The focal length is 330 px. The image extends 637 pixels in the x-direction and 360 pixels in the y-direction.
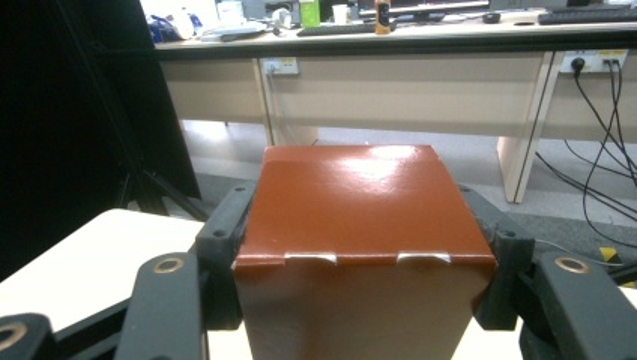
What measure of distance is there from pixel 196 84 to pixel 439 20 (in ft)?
3.962

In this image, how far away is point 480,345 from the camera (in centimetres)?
30.7

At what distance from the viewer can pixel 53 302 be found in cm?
39.8

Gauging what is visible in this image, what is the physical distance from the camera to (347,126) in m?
1.493

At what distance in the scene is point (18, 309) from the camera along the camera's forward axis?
1.291 ft

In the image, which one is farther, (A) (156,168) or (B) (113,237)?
(A) (156,168)

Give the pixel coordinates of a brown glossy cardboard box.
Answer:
(361, 218)

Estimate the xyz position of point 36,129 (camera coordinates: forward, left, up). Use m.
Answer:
(1.090, 0.947, 0.172)

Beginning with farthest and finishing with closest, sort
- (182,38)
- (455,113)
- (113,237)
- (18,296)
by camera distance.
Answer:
(182,38) → (455,113) → (113,237) → (18,296)

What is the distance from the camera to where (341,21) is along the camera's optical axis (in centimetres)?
161.5

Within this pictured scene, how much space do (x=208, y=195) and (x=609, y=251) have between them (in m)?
1.739

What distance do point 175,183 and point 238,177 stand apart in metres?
0.477

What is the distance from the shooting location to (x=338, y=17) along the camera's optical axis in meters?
1.618

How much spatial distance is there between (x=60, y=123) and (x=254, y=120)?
30.65 inches

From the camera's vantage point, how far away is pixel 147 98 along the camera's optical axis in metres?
1.211

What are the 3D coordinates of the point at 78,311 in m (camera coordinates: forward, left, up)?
(0.382, 0.282, -0.154)

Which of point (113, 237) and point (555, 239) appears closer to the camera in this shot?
point (113, 237)

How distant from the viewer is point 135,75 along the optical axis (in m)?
1.171
